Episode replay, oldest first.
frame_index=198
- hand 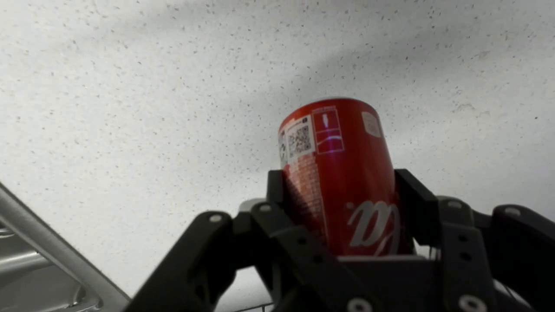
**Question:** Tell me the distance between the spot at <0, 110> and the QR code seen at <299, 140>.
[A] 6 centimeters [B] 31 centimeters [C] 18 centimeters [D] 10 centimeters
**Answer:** [B]

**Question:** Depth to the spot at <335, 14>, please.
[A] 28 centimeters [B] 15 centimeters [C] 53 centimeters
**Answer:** [A]

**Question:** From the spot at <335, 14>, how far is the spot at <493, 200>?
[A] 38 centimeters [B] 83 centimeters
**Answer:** [A]

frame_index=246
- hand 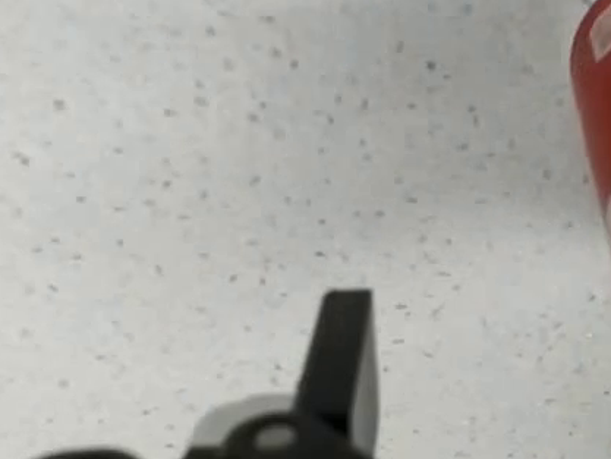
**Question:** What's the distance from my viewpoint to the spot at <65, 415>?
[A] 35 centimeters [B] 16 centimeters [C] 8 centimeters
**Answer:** [A]

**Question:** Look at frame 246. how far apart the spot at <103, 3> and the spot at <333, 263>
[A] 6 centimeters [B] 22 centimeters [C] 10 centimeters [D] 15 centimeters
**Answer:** [C]

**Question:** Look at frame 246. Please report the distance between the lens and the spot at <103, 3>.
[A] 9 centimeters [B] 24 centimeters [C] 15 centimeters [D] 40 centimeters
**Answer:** [B]

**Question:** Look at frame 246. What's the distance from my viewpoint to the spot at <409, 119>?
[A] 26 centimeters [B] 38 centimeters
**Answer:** [A]

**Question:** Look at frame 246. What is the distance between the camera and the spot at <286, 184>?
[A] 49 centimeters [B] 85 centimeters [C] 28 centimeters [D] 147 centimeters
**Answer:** [C]

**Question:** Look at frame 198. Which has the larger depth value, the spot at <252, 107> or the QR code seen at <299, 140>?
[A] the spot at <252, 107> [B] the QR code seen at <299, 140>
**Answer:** [A]

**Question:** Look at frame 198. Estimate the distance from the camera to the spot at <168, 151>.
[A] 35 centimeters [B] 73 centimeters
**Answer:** [A]

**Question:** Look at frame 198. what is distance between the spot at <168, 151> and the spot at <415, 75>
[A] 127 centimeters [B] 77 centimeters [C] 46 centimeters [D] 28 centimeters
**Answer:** [D]

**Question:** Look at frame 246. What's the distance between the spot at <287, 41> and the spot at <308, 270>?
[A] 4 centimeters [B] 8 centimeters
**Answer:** [B]

